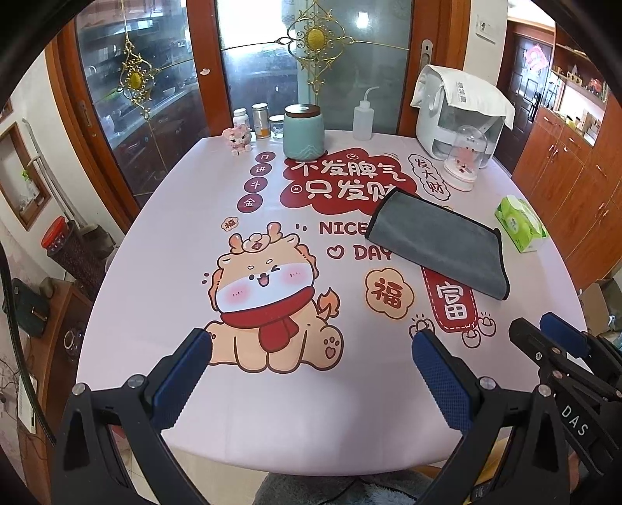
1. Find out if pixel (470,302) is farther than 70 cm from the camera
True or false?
False
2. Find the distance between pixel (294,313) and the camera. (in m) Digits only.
0.346
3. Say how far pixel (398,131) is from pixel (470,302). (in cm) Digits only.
68.0
